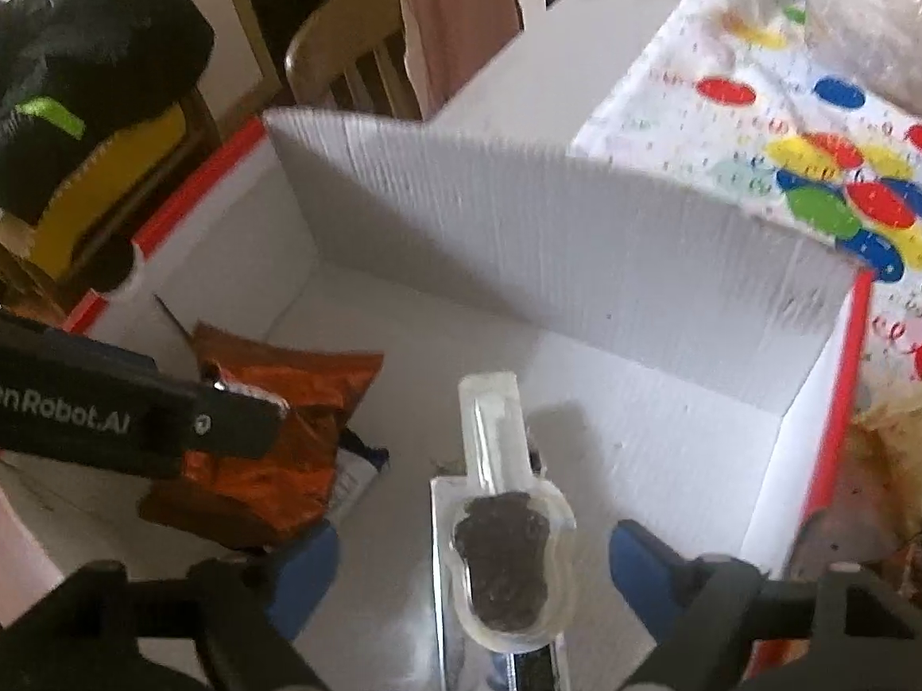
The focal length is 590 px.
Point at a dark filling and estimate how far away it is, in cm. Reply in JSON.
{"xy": [499, 538], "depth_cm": 21.3}
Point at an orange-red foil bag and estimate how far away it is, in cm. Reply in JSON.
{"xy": [239, 503], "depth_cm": 20.7}
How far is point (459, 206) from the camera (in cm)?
25.1
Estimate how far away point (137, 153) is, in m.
1.39
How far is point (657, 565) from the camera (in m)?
0.11
